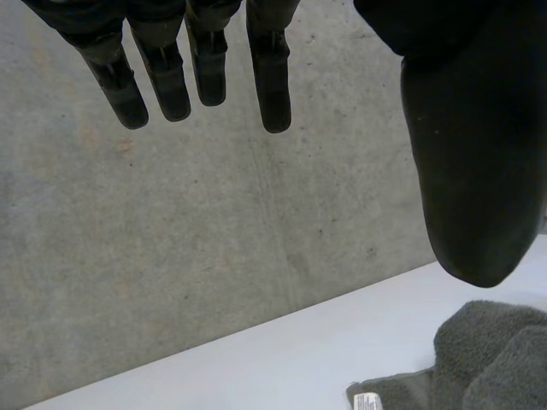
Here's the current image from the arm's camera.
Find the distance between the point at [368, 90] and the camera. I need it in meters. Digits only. 0.770
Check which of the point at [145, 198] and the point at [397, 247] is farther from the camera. point at [397, 247]
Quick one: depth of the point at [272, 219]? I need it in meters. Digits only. 0.703
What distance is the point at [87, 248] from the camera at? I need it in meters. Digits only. 0.603
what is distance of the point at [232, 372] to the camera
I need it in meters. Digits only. 0.536
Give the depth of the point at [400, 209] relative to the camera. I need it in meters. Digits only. 0.794
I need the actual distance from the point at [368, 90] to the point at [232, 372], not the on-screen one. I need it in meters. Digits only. 0.651
